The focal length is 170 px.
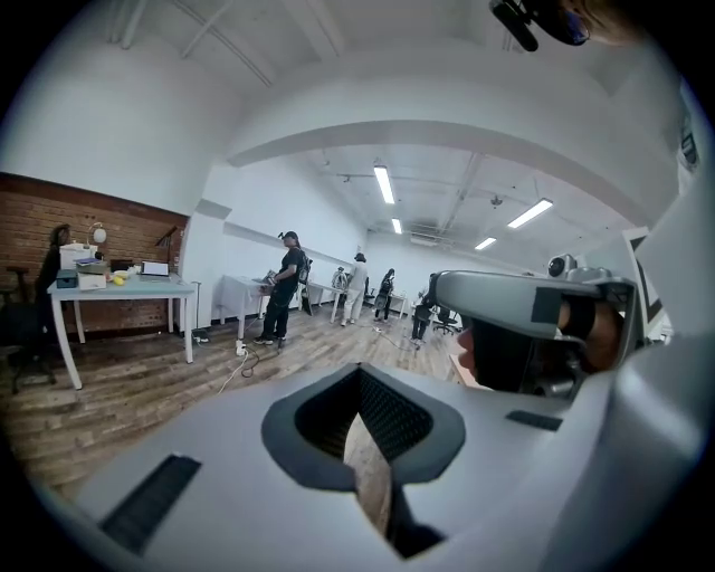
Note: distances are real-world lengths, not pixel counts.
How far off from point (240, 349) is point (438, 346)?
388.1 centimetres

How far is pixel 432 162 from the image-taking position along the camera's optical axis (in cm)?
225.7

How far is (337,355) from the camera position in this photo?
222.9cm

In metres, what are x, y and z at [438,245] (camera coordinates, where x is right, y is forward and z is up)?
(2.828, 5.511, 1.359)

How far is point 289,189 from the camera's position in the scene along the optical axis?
2.50m

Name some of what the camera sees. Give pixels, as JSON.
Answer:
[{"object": "wood floor", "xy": [113, 385]}, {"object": "pale table", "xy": [117, 289]}]

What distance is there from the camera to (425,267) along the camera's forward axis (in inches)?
223.87

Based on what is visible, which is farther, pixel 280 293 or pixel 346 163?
pixel 346 163

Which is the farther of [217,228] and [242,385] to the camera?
[217,228]

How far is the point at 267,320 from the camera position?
1.97 m

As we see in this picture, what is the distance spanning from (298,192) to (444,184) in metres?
2.80

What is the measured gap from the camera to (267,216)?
89.64 inches

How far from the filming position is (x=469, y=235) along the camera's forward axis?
4.92m

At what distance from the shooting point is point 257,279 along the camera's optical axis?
2.32 meters

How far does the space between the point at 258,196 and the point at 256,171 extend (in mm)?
344

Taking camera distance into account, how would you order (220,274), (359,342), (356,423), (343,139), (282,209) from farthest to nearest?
1. (359,342)
2. (282,209)
3. (220,274)
4. (356,423)
5. (343,139)

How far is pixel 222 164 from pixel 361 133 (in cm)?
153.3

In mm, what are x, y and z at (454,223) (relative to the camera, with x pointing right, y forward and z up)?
(2840, 4427, 1773)
